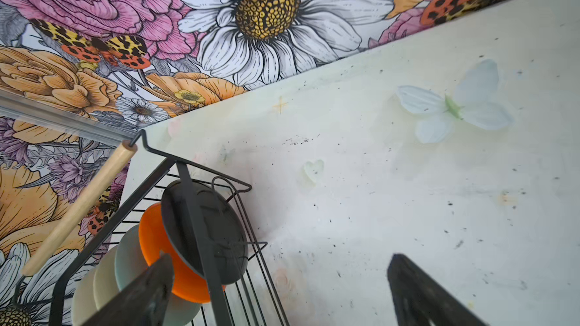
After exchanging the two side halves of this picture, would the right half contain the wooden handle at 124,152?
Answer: yes
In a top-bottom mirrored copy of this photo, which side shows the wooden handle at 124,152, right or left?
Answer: left
